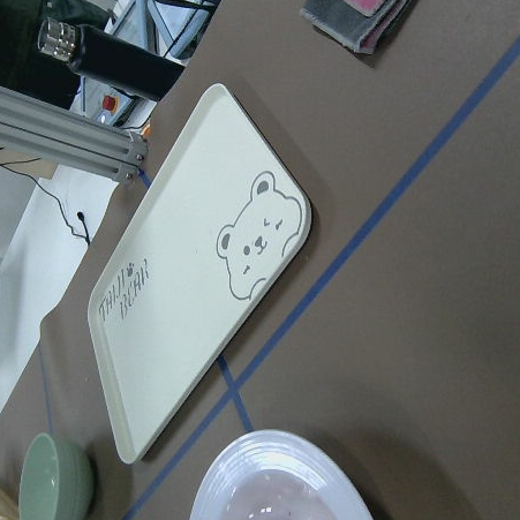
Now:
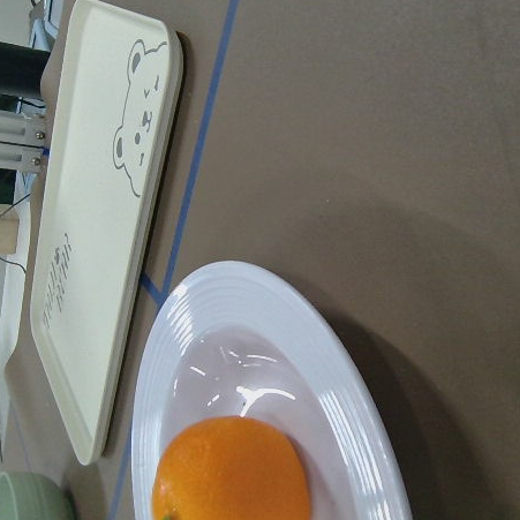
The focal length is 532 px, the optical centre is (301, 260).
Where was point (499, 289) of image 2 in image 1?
out of view
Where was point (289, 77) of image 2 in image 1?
[391, 322]
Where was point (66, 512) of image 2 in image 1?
[91, 482]
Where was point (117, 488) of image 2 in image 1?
[149, 492]
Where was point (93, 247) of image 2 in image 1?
[175, 296]
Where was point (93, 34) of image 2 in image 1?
[223, 119]
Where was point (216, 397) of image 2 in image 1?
[273, 507]
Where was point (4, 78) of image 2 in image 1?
[113, 76]
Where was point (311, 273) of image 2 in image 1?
[366, 464]
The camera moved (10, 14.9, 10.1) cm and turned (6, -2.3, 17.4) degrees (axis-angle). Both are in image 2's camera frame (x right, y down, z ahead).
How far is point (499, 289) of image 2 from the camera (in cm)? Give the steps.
Match in image 1: out of view, so can't triangulate
Depth by eye ≈ 17.3 cm
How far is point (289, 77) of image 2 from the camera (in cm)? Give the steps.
Match in image 1: (391, 322)
Lens distortion: small
Without the rotation = (391, 322) rotated by (-6, 2.3, -17.4) degrees = (438, 345)
Shift in y = 345 - 77 = 268 px
Pixels from centre = 345 - 260 = 85 px
Depth = (focal length * move down - pixels from centre * move ahead) / shift = (532 * 14.9 - 85 * 10.1) / 268 = (7926.8 - 858.5) / 268 = 7068.3 / 268 = 26.4 cm
